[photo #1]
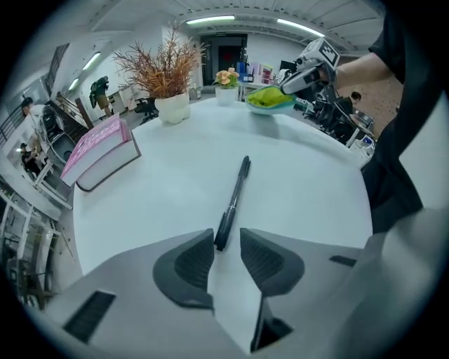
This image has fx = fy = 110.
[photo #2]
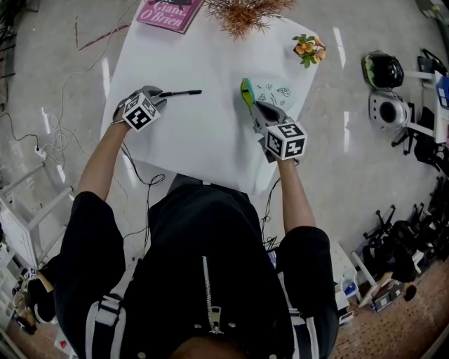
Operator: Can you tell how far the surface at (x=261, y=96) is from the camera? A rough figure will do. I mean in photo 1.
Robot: 9 in.
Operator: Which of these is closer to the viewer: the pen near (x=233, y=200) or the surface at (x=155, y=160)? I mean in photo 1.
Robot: The pen near (x=233, y=200).
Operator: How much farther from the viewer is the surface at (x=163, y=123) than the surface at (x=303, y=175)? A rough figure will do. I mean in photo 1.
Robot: 5 in.
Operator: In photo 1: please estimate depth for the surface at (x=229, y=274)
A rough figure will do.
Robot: 3 in.
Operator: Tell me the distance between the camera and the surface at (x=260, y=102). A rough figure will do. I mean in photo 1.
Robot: 9 in.
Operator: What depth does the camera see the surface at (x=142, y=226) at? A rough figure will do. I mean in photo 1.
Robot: 4 in.
